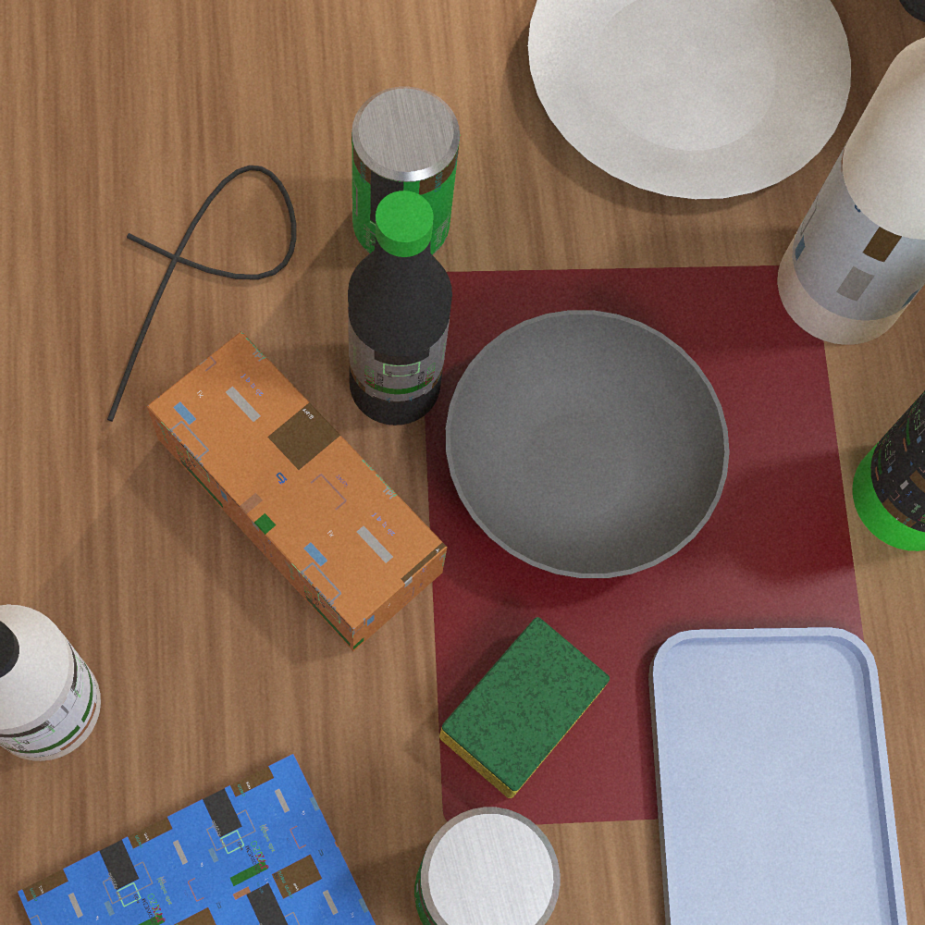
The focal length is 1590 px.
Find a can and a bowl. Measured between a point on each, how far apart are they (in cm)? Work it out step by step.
Can: at (403, 157), depth: about 96.3 cm
Bowl: at (586, 444), depth: about 103.6 cm
Gap in the image plane: about 20.8 cm
Depth gap = 103.6 - 96.3 = 7.3 cm
Straight-line distance = sqrt(gap in the image plane^2 + depth gap^2) = sqrt(20.8^2 + 7.3^2) = 22.0 cm
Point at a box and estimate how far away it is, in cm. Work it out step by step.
Pixel: (298, 489)
Opposite edges: (191, 371), (405, 605)
Size in pixels = sqrt((405 - 191)^2 + (605 - 371)^2) = 317 px
True size: about 19.4 cm
Depth = focal length * true size / size in pixels = 1590 * 19.4 / 317 = 97.3 cm
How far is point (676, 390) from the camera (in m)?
1.026
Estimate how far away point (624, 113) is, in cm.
111.9
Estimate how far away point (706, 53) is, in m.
1.139
